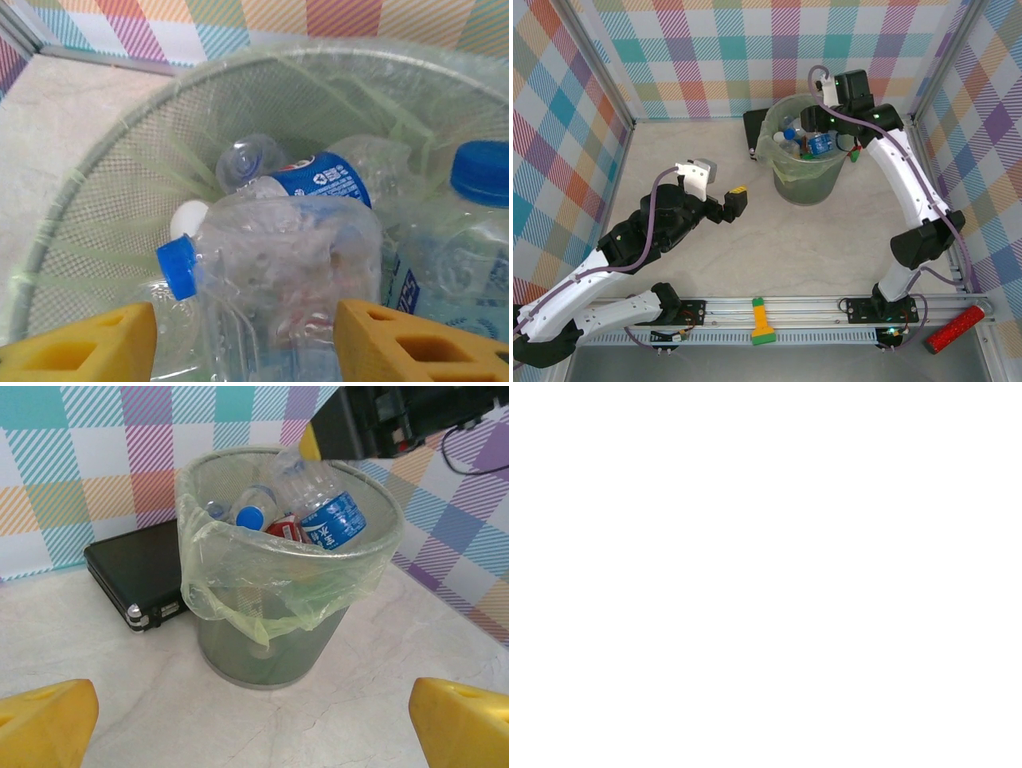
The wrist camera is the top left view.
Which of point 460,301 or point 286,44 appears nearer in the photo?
point 460,301

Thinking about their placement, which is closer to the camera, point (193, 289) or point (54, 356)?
point (54, 356)

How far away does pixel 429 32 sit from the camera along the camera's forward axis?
0.40m

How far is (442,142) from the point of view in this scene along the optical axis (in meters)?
0.18

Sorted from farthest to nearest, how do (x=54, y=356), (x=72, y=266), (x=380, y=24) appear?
(x=380, y=24) → (x=72, y=266) → (x=54, y=356)

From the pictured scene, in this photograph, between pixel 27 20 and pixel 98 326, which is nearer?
pixel 98 326

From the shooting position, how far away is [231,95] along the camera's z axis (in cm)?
20.5

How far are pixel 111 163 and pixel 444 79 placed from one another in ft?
0.58

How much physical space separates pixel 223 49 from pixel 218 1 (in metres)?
0.09

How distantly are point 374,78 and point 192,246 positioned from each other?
12.6 cm

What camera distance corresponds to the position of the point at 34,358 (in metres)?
0.06

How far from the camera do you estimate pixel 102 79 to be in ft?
2.02

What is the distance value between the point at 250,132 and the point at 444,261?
0.441 feet

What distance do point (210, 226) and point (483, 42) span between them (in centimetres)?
38.8

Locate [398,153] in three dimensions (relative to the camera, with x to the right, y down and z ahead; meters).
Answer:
(0.085, -0.022, 0.208)

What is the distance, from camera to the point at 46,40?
704 mm

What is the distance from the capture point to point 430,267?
17.3 centimetres

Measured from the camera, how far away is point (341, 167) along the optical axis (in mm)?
196

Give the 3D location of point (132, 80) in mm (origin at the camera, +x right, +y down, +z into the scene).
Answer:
(-214, -194, 599)

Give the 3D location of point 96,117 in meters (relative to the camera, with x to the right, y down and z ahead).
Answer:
(-0.272, -0.127, 0.581)

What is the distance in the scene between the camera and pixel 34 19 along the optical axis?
647 mm

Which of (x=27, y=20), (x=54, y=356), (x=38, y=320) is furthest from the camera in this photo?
(x=27, y=20)

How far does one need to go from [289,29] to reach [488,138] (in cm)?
35.8
